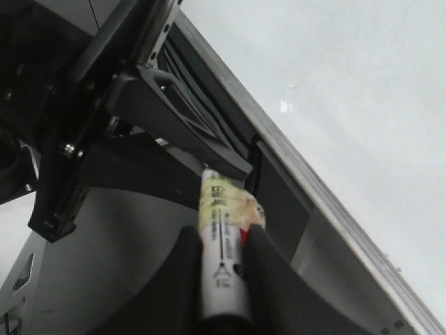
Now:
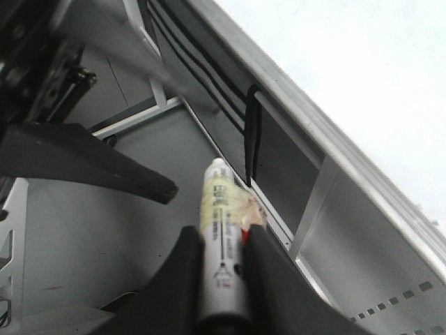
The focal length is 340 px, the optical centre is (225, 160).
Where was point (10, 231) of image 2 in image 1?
[32, 254]
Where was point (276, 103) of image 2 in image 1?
[275, 158]
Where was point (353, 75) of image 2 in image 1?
[338, 143]
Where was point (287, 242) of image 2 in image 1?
hidden
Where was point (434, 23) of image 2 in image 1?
[402, 110]
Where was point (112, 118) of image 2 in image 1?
hidden
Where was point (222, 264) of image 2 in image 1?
moved
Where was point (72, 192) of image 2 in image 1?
hidden
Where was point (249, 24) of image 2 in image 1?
[256, 90]
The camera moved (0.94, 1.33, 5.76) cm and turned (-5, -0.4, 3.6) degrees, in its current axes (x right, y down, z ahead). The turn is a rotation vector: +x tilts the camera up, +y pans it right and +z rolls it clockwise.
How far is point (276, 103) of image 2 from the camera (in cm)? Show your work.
In image 1: (275, 158)
Lens distortion: small
Corrected for the turn = (275, 158) rotated by (5, 0.4, -3.6) degrees = (277, 125)
Parallax in y = 125 - 103 = 22 px
Pixels from centre = 125 - 160 = -35 px
Depth = (focal length * move down - pixels from centre * move ahead) / parallax = (340 * 1.33 - (-35) * 5.76) / 22 = (452.2 - (-201.6)) / 22 = 653.8 / 22 = 29.7 cm
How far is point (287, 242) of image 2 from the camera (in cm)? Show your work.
In image 1: hidden, so can't triangulate
Depth ≈ 65.1 cm
